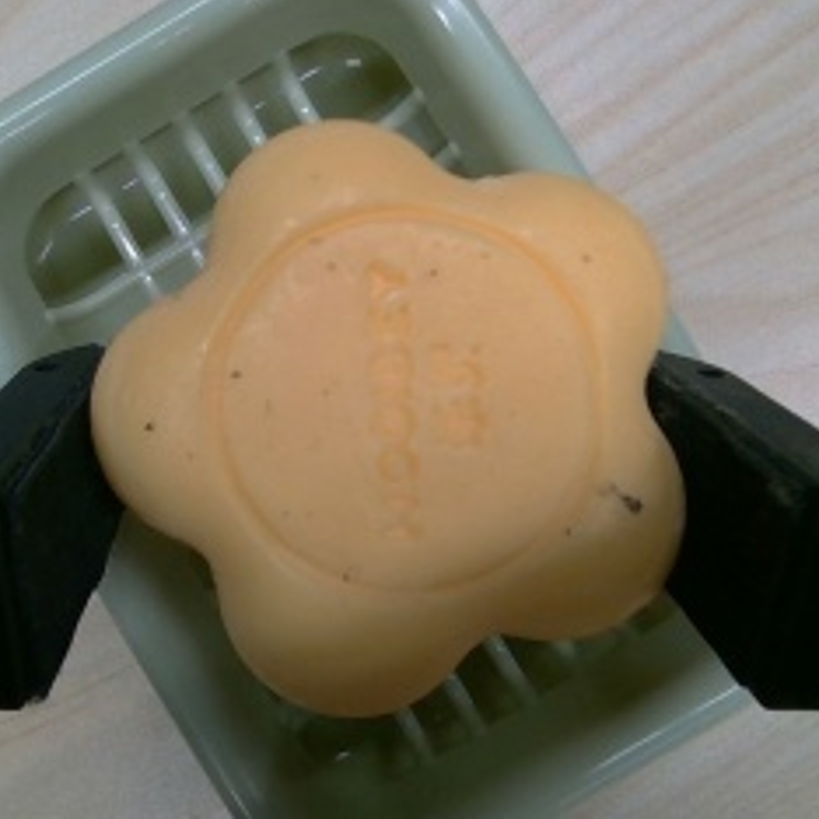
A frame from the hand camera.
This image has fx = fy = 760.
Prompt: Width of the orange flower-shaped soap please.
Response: Close to 0.061 metres.

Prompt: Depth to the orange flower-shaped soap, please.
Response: I'd estimate 0.074 metres.

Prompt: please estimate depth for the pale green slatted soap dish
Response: It's roughly 0.108 metres from the lens.

